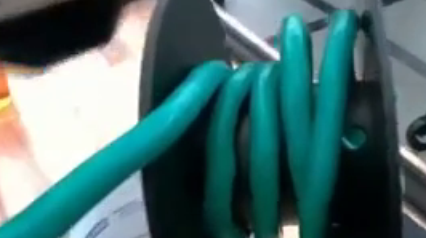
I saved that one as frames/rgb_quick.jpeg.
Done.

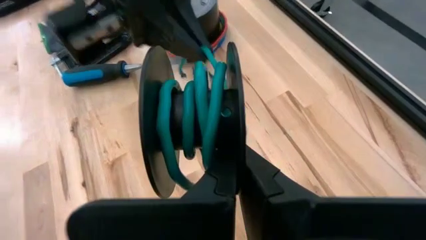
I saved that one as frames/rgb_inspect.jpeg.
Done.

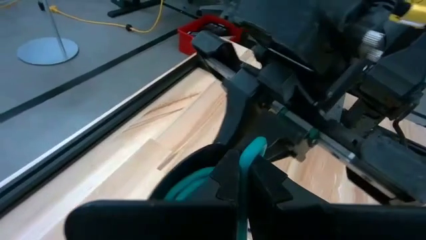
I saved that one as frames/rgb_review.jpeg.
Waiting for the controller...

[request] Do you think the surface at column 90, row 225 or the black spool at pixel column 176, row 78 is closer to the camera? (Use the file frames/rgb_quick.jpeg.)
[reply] the black spool at pixel column 176, row 78
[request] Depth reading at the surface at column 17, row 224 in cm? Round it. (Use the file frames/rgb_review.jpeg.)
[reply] 24 centimetres
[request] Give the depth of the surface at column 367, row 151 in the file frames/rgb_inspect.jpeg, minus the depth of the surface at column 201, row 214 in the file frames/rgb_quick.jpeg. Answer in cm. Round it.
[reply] 17 centimetres
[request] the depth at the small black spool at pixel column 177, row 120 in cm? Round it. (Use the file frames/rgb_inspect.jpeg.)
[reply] 10 centimetres
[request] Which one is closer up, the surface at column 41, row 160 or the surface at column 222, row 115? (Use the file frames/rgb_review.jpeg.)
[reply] the surface at column 41, row 160
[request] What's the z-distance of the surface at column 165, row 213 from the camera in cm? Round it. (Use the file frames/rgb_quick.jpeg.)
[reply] 9 centimetres
